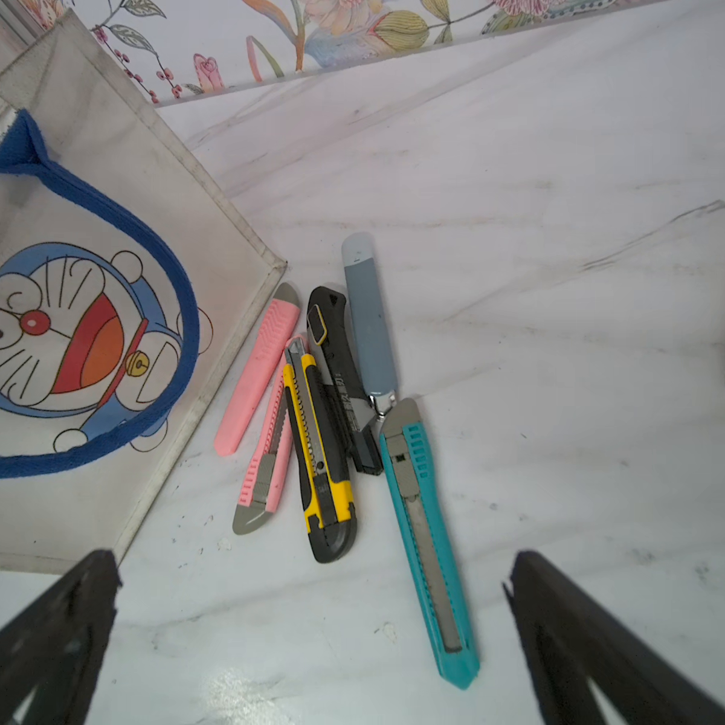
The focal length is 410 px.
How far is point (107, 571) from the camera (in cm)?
9.3
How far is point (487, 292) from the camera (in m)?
0.324
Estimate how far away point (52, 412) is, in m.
0.294
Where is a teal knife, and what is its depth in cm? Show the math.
Position in the image: (406, 454)
Opposite edges: (383, 468), (433, 455)
Apparent size = √((433 - 383)² + (468 - 455)²) = 52 px
True size ≈ 3.5 cm
Depth = focal length · true size / apparent size = 410 · 3.5 / 52 = 27.6 cm
